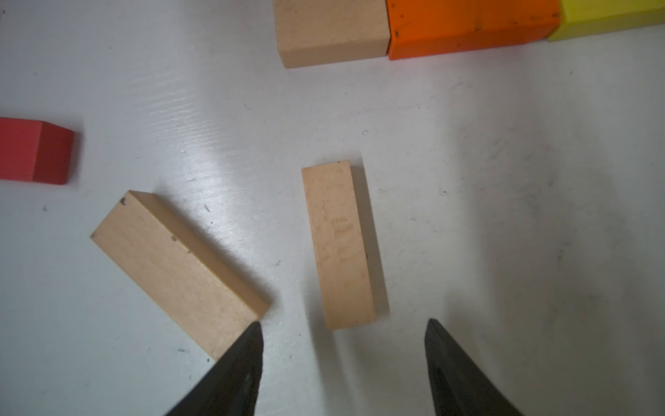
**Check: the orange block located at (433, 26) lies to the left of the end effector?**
no

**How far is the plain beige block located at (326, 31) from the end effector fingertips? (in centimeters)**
13.7 cm in a straight line.

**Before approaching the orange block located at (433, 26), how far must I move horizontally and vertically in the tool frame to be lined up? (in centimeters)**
The gripper should go 4.9 cm right and 11.1 cm up.

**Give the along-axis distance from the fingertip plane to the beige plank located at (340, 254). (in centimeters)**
Approximately 2.9 cm.

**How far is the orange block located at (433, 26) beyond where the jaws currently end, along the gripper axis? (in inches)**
About 3.3 in, forward only.

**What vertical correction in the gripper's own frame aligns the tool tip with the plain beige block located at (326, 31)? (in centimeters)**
You'd move 10.9 cm up.

